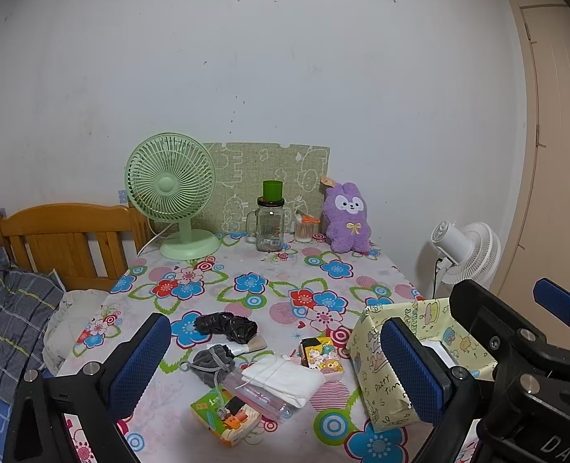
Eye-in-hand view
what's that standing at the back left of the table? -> it's a light green electric fan.
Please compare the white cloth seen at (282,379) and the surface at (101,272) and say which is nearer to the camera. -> white cloth seen at (282,379)
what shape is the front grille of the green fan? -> the grille is round.
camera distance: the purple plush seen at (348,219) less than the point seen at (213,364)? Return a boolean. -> false
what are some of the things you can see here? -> two fans, a plush toy, a glass jug, a patterned box, a folded white cloth, a wooden headboard
